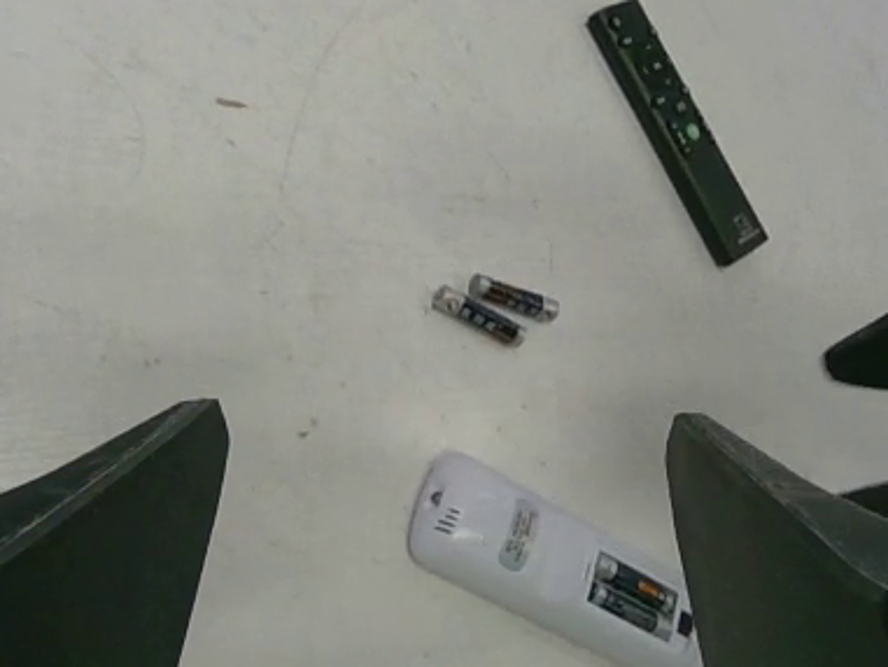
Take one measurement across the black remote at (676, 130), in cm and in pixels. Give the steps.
Actual span ≈ 14.8 cm
Endpoints: (609, 8), (745, 255)
Span in pixels = √((745 - 609)² + (255 - 8)²) = 282 px
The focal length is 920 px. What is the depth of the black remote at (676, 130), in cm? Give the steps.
Distance from the camera = focal length · actual span / span in pixels = 920 · 14.8 / 282 = 48.3 cm
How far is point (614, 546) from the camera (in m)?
0.377
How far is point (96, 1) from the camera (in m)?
0.336
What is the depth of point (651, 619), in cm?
37.1
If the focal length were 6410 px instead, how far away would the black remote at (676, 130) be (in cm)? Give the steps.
Distance from the camera = focal length · actual span / span in pixels = 6410 · 14.8 / 282 = 336.4 cm
